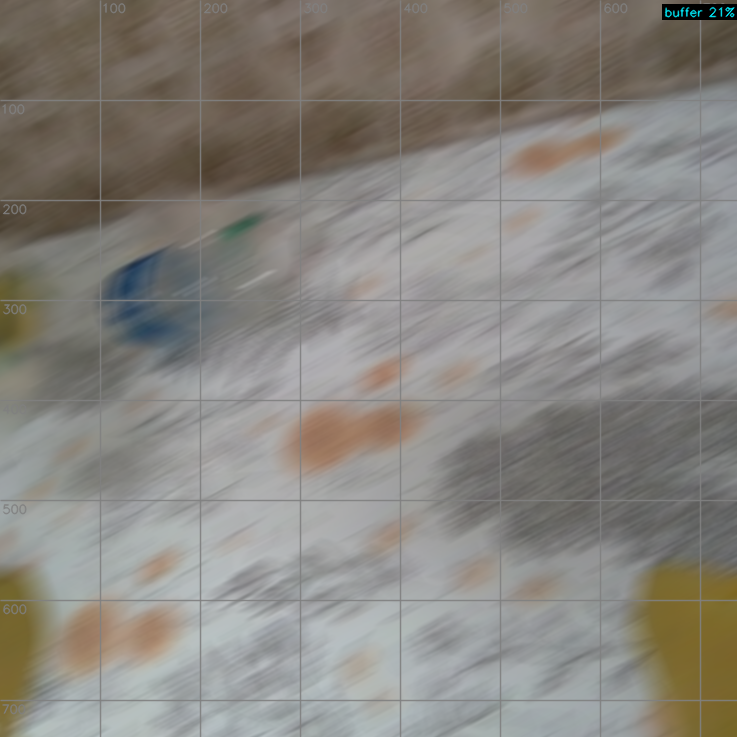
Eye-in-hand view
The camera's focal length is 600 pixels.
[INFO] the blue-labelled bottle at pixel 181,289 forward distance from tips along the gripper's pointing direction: 30.7 cm.
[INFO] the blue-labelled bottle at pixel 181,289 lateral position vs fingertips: Left by 9.6 cm.
